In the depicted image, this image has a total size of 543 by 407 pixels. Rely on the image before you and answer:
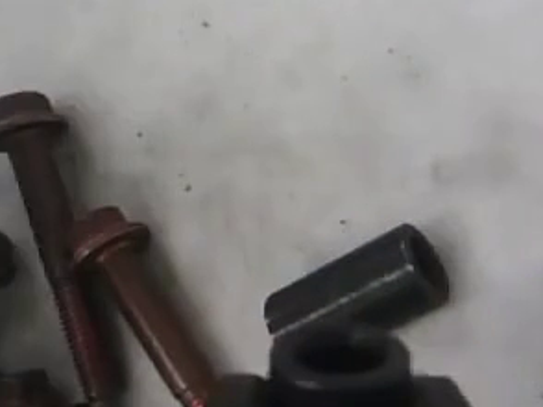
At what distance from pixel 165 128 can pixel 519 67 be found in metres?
0.084

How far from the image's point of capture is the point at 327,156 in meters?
0.194

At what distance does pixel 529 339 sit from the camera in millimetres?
172

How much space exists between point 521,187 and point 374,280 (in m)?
0.034

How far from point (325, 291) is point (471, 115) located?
0.046 meters

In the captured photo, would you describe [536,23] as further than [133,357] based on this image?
No

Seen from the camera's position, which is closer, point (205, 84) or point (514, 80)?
point (514, 80)

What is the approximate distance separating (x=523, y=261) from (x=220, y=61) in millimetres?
83

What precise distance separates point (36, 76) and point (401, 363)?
0.509ft

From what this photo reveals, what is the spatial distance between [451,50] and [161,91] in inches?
2.79

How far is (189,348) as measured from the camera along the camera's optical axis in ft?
0.655

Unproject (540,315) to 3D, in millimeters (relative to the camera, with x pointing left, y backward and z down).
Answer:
(-52, -171, 22)

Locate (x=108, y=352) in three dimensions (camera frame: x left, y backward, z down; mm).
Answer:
(38, -213, 34)

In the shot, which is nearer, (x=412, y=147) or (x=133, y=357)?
(x=412, y=147)

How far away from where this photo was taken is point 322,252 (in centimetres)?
19.3

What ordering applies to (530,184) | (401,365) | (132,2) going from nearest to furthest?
1. (401,365)
2. (530,184)
3. (132,2)

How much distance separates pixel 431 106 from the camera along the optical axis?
184 mm

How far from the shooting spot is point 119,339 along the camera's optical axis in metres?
0.215

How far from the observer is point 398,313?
0.173 meters

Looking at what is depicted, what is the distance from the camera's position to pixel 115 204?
8.63 inches

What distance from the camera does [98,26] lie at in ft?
0.739

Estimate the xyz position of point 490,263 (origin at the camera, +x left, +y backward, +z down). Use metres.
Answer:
(-0.043, -0.176, 0.012)

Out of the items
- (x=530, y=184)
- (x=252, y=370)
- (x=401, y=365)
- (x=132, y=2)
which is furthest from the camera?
(x=132, y=2)
